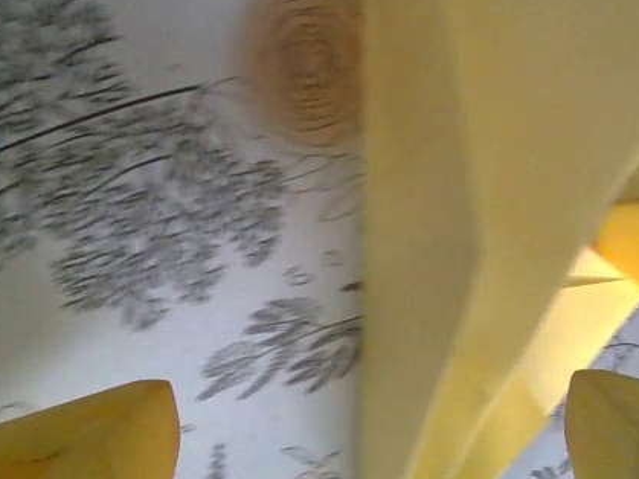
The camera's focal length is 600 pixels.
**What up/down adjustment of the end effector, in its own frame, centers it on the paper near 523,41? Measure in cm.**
It's 4.8 cm up in the gripper's frame.

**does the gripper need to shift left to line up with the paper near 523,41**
no

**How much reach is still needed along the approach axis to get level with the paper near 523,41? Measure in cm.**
4.1 cm more.

